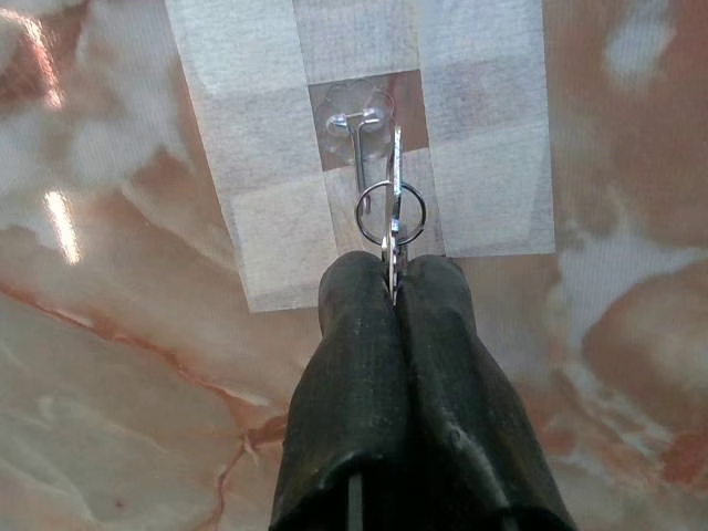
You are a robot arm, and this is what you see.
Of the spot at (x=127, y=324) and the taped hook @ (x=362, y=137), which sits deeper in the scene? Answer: spot at (x=127, y=324)
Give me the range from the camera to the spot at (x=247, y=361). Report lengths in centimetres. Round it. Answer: 16
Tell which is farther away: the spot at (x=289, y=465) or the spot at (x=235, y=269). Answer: spot at (x=235, y=269)
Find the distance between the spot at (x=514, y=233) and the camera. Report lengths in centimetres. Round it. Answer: 14
